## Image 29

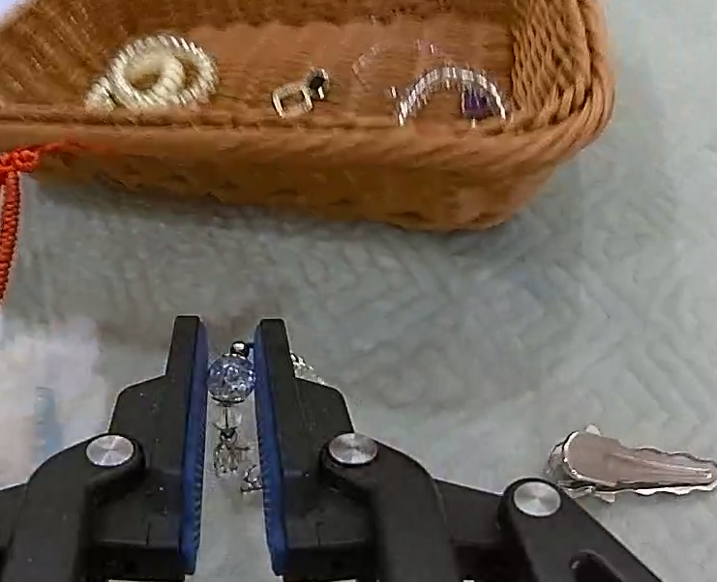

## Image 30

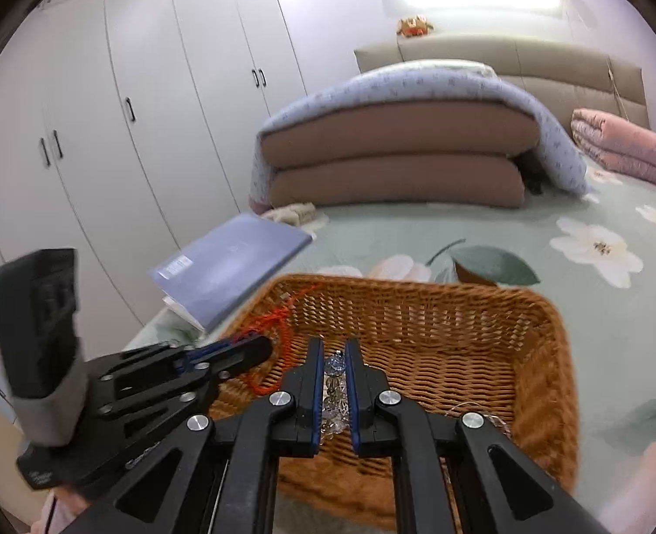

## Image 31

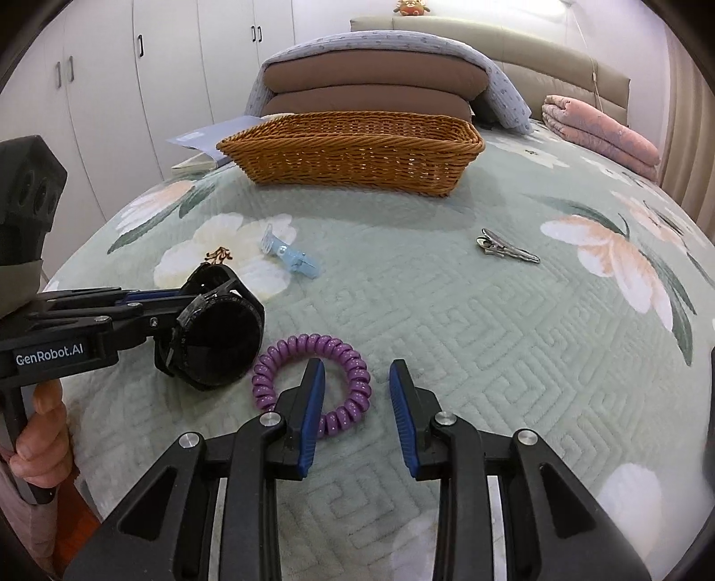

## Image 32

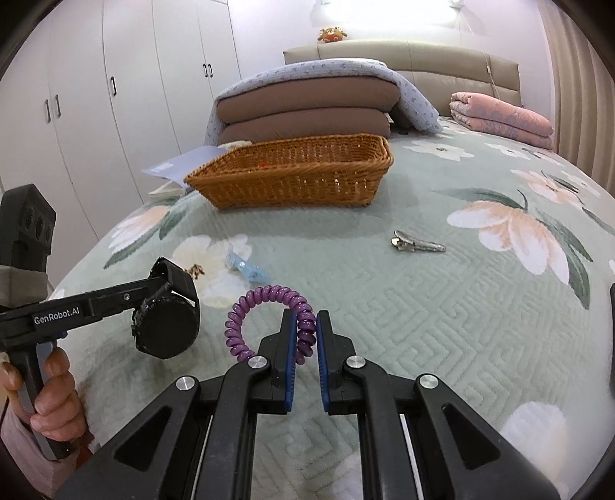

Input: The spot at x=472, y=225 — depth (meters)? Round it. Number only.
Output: 0.22
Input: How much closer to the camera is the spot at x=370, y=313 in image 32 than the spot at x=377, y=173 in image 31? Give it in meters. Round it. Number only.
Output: 0.09
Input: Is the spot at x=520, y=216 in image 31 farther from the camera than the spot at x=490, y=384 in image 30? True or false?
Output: True.
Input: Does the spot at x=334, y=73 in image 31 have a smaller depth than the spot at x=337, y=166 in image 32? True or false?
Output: False.
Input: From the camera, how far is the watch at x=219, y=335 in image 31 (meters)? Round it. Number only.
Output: 0.11
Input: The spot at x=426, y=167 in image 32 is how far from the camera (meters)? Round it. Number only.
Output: 0.38
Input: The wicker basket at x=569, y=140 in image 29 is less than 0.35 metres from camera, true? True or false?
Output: True.
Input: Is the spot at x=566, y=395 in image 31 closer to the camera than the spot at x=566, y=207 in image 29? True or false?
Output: True.
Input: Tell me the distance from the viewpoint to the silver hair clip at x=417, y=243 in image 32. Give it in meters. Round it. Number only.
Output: 0.20
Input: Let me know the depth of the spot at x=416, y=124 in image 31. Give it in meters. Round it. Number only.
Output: 0.33
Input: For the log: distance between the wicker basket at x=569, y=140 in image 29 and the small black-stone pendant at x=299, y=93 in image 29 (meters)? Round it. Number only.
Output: 0.13
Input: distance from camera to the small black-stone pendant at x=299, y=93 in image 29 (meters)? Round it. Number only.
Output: 0.24
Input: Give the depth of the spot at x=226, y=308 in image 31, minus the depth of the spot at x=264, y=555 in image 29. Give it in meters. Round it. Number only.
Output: -0.04
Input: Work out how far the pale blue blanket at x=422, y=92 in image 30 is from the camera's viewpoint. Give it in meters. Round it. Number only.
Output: 0.42
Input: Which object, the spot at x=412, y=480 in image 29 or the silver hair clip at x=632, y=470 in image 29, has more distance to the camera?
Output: silver hair clip at x=632, y=470 in image 29
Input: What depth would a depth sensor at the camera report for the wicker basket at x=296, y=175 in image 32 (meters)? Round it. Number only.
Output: 0.26
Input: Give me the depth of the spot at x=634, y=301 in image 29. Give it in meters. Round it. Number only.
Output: 0.18
